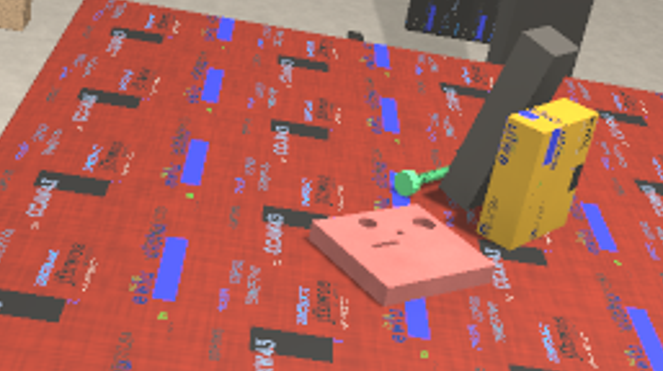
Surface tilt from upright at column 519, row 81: 1 degree
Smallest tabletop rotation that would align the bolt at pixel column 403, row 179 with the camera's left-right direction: 44 degrees
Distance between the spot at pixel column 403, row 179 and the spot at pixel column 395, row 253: 14.8 cm
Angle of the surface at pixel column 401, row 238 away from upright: 89 degrees
